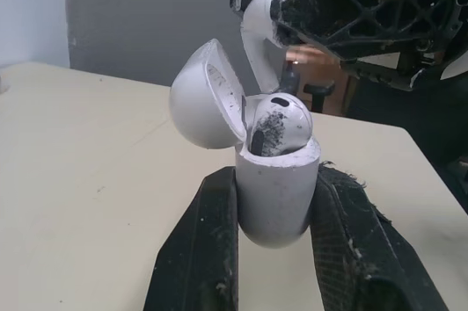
**Question:** Give your best guess for how wide the earbud located at (281, 130) is. Answer in centimeters.
**Answer:** 1.3

